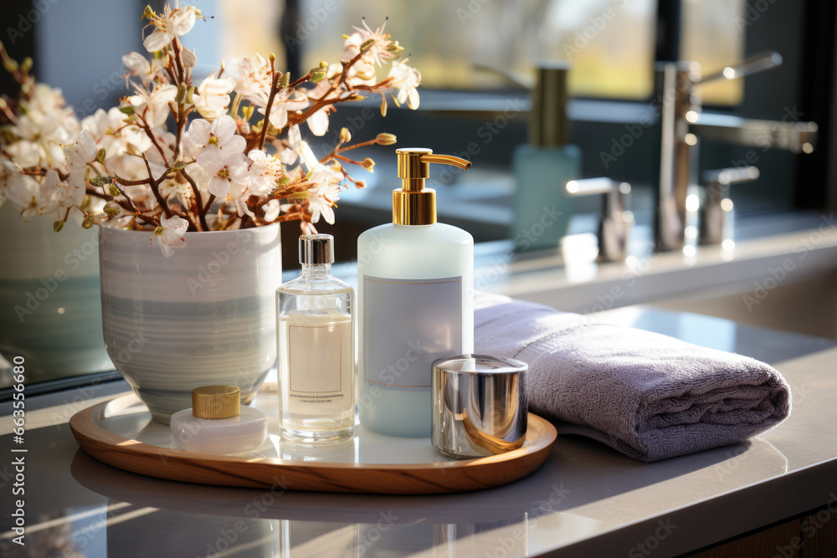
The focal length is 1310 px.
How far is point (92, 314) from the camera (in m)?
1.072
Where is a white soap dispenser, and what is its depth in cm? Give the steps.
Location: (412, 301)
Edges: (394, 434), (429, 151)
Size in the image = √((429 - 394)² + (434 - 151)²) = 285 px
True size ≈ 19.2 cm
Distance from the camera = focal length × true size / size in the image = 1310 × 19.2 / 285 = 88.3 cm
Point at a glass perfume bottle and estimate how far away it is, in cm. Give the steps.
Location: (316, 348)
Edges: (315, 234), (316, 442)
Size in the image = √((316 - 315)² + (442 - 234)²) = 208 px
True size ≈ 13.9 cm
Distance from the camera = focal length × true size / size in the image = 1310 × 13.9 / 208 = 87.5 cm
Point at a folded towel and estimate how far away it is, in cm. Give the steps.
Location: (632, 382)
Edges: (476, 335), (777, 422)
Size in the image = √((777 - 476)² + (422 - 335)²) = 313 px
True size ≈ 21.8 cm
Distance from the camera = focal length × true size / size in the image = 1310 × 21.8 / 313 = 91.2 cm
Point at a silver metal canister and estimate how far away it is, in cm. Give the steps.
Location: (478, 406)
Edges: (466, 458), (489, 355)
Size in the image = √((489 - 466)² + (458 - 355)²) = 106 px
True size ≈ 6.8 cm
Distance from the camera = focal length × true size / size in the image = 1310 × 6.8 / 106 = 84.0 cm
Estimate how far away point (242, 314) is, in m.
0.892
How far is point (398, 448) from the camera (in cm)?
87.2
